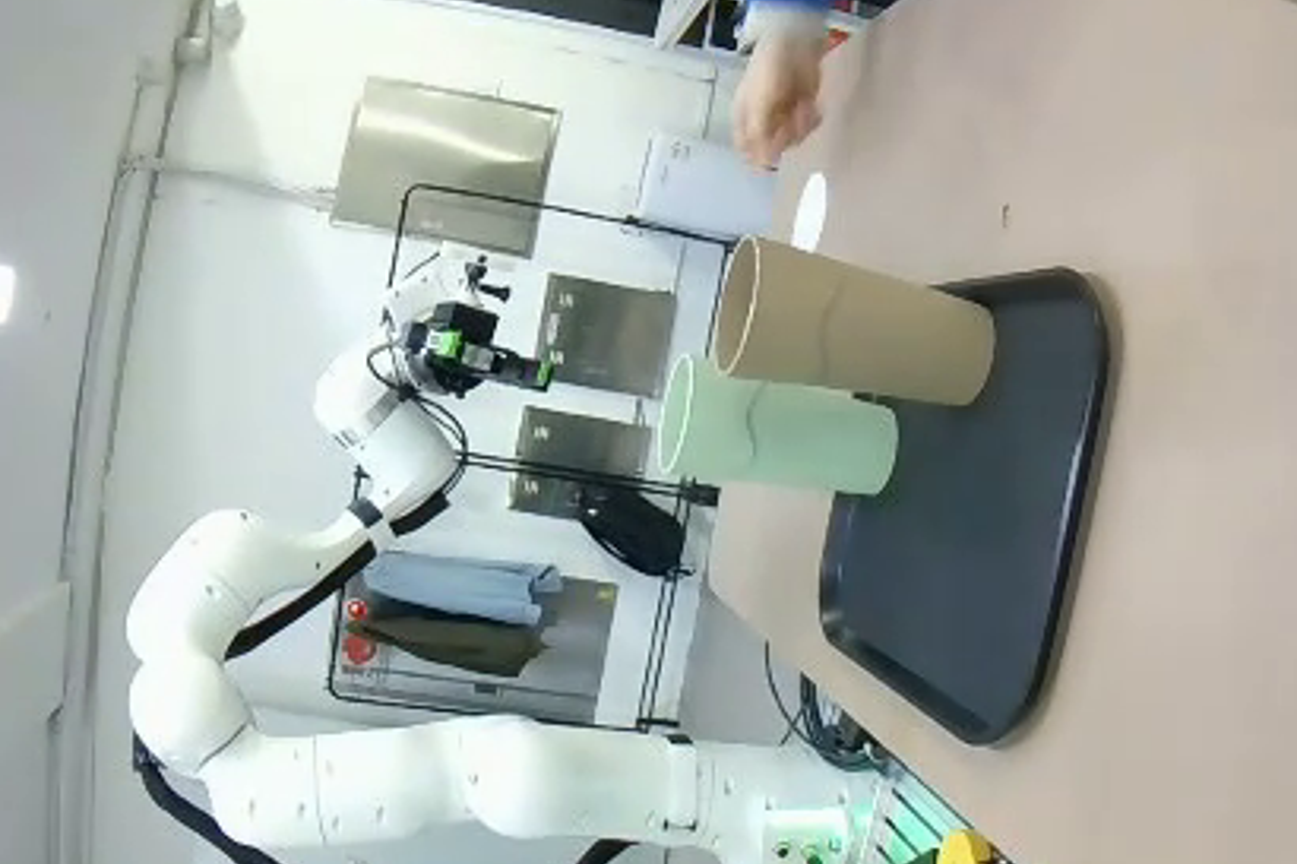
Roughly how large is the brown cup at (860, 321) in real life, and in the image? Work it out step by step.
Physical span ≈ 16.7 cm
Edge pixels: (723, 305), (993, 338)
Span in the image = √((993 - 723)² + (338 - 305)²) = 272 px
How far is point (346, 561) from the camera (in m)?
1.19
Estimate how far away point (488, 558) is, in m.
4.41
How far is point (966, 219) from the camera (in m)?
0.74
